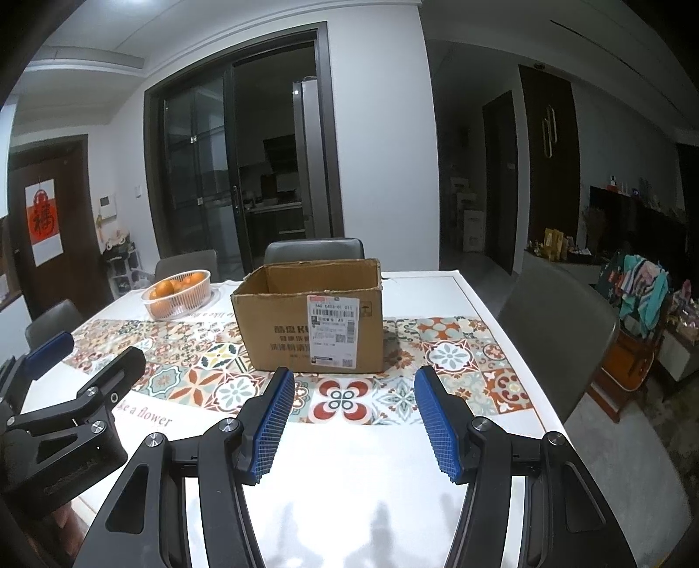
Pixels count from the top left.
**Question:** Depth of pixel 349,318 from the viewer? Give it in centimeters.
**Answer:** 38.3 cm.

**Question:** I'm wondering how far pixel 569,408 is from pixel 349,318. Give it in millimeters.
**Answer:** 394 mm

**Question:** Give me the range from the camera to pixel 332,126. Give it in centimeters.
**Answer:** Pixel 332,126 sits about 133.9 cm away.

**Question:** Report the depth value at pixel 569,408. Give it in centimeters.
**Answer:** That's 30.5 cm.

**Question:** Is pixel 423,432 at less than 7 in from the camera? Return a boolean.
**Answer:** false

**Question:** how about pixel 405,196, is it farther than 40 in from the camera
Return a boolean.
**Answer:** true

